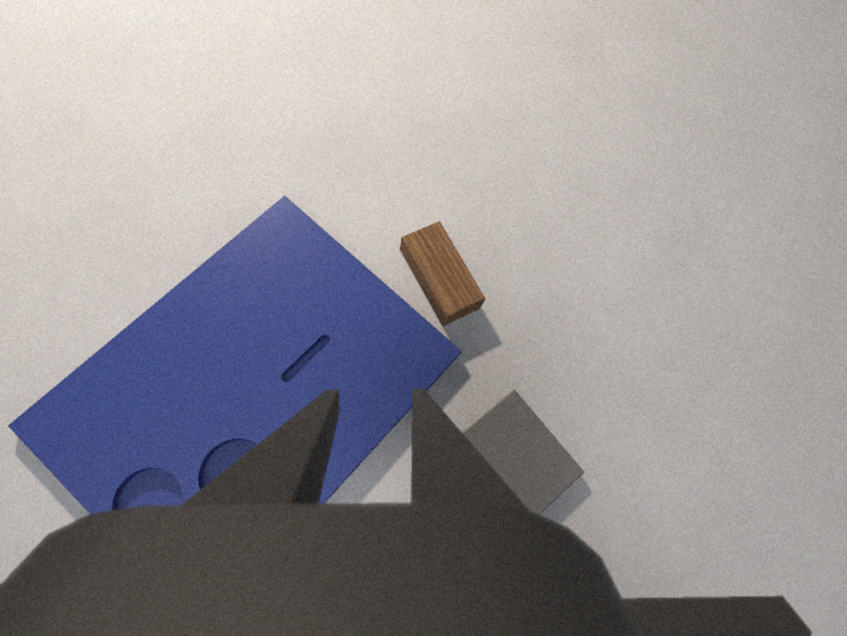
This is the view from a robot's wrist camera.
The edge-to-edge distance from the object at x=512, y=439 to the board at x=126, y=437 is 3.1 cm.
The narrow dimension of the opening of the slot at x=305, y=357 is 0.6 cm.
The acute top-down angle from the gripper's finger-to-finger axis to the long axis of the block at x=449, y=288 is 63 deg.
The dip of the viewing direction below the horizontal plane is 70 deg.
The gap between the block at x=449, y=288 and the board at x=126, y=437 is 0.7 cm.
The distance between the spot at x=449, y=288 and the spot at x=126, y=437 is 19.4 cm.
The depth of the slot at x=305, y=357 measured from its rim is 0.7 cm.
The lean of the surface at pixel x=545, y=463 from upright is 90 deg.
